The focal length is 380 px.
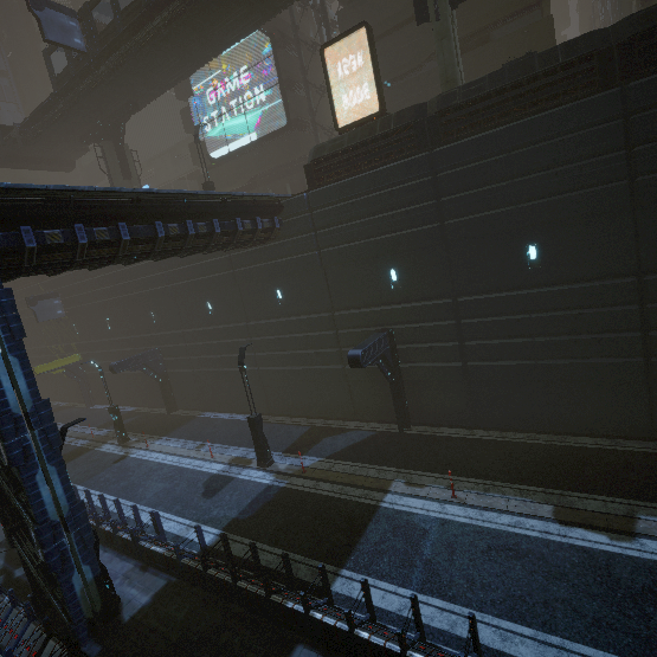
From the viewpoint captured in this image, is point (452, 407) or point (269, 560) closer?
point (269, 560)

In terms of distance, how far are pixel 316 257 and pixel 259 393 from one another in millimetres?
9726

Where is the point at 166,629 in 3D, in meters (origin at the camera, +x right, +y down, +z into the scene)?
(-4.39, 8.08, 10.35)

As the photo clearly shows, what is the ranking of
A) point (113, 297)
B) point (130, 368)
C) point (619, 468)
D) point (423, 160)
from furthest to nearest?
point (113, 297) → point (130, 368) → point (423, 160) → point (619, 468)

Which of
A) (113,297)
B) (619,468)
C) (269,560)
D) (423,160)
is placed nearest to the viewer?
(269,560)

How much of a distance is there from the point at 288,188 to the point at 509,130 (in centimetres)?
2030

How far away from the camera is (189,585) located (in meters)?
11.7

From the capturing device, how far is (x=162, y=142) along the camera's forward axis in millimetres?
42269

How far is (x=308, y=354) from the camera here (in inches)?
808

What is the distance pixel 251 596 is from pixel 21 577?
9.71 m

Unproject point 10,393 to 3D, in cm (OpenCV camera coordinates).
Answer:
(-786, 159, 915)

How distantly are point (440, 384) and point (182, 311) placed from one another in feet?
56.4

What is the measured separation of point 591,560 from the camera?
9950 millimetres

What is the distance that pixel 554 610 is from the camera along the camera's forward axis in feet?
29.3

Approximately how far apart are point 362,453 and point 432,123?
14.1m

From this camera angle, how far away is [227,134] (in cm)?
3181

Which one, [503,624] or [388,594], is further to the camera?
[388,594]

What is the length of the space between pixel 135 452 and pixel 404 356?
16542mm

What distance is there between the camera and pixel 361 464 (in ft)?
53.1

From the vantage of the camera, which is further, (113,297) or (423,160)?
(113,297)

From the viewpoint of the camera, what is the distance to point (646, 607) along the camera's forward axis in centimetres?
862

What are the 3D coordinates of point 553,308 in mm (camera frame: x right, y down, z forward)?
(8283, -771, 14250)

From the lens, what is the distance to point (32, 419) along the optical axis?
9.52m
